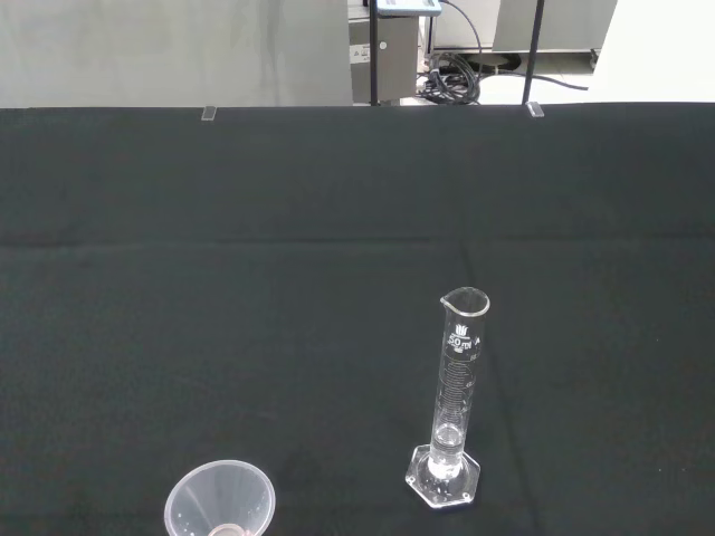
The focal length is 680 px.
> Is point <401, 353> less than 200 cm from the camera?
yes
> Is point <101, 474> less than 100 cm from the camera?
yes
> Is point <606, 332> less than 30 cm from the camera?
no
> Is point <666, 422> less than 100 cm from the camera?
yes
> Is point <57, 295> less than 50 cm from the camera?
no
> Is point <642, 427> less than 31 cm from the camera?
no
